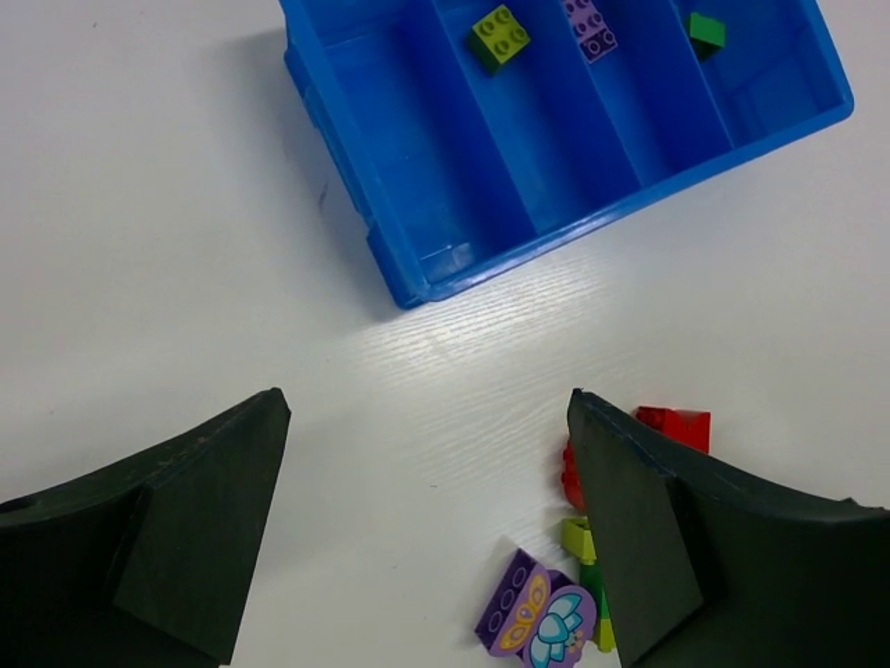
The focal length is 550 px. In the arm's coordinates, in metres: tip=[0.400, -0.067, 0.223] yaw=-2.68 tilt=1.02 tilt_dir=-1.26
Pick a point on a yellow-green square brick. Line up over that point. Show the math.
Yellow-green square brick: at (498, 38)
Where the gripper would land: (360, 405)
Gap right in the image ≈ 0.089 m
Gap up in the image ≈ 0.251 m
Image right, in the arm's axes = (cos(yaw), sin(yaw)) = (cos(-2.68), sin(-2.68)) = (-0.895, -0.445)
Image up, in the arm's axes = (-sin(yaw), cos(yaw)) = (0.445, -0.895)
Move = gap right × image right + gap up × image up = 0.089 × (-0.895, -0.445) + 0.251 × (0.445, -0.895) = (0.032, -0.264) m
Target = tip + move = (0.400, -0.067) + (0.032, -0.264) = (0.432, -0.331) m
Distance to move = √(0.032² + (-0.264)²) = 0.266 m
Lined up already (within 0.02 m)? 0.266 ≥ 0.02, so no
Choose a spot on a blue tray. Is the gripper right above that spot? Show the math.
Blue tray: at (474, 170)
Where the gripper would land: (360, 405)
Gap right in the image ≈ 0.072 m
Gap up in the image ≈ 0.155 m
Image right, in the arm's axes = (cos(yaw), sin(yaw)) = (cos(-2.68), sin(-2.68)) = (-0.895, -0.445)
Image up, in the arm's axes = (-sin(yaw), cos(yaw)) = (0.445, -0.895)
Move = gap right × image right + gap up × image up = 0.072 × (-0.895, -0.445) + 0.155 × (0.445, -0.895) = (0.005, -0.171) m
Target = tip + move = (0.400, -0.067) + (0.005, -0.171) = (0.405, -0.238) m
Distance to move = √(0.005² + (-0.171)²) = 0.171 m
Lined up (within 0.02 m)? 0.171 ≥ 0.02, so no
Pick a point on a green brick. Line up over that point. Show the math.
Green brick: at (705, 31)
Where the gripper would land: (360, 405)
Gap right in the image ≈ 0.252 m
Gap up in the image ≈ 0.277 m
Image right, in the arm's axes = (cos(yaw), sin(yaw)) = (cos(-2.68), sin(-2.68)) = (-0.895, -0.445)
Image up, in the arm's axes = (-sin(yaw), cos(yaw)) = (0.445, -0.895)
Move = gap right × image right + gap up × image up = 0.252 × (-0.895, -0.445) + 0.277 × (0.445, -0.895) = (-0.102, -0.360) m
Target = tip + move = (0.400, -0.067) + (-0.102, -0.360) = (0.298, -0.427) m
Distance to move = √((-0.102)² + (-0.360)²) = 0.374 m
Lined up already (within 0.02 m)? 0.374 ≥ 0.02, so no
